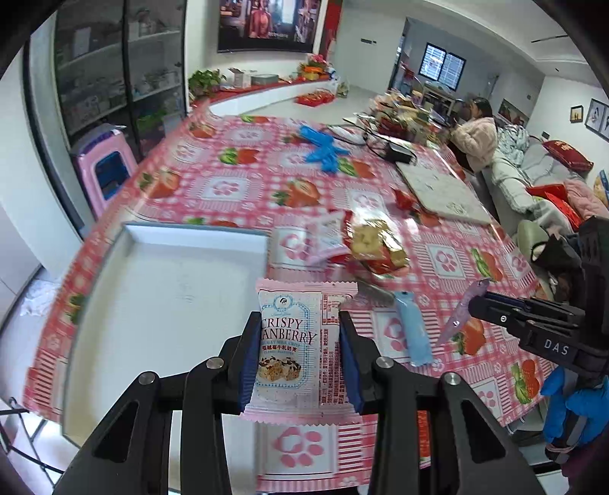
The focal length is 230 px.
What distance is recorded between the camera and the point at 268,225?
0.331 meters

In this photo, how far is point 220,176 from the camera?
1.291 feet

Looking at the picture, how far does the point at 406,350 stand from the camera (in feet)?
0.793

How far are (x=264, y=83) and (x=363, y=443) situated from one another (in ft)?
8.815

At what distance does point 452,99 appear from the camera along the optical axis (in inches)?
145.33

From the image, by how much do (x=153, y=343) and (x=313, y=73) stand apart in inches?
138.03

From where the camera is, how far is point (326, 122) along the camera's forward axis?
6.971 feet

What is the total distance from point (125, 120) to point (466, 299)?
1.732m

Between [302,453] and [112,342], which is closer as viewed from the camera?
[302,453]

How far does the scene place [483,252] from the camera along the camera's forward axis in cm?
37.2

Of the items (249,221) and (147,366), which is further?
(249,221)

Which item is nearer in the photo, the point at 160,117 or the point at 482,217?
the point at 482,217

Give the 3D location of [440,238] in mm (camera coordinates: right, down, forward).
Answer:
(260, -39, 371)

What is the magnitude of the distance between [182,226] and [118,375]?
196mm

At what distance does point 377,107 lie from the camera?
1.292 metres

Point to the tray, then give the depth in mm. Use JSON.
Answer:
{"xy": [152, 289], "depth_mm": 240}

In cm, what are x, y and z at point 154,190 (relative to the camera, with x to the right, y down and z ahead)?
(-25.1, -12.1, 33.8)

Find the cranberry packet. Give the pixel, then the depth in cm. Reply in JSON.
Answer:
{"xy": [299, 343], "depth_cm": 10.2}

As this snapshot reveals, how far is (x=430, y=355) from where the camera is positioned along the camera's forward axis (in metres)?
0.231
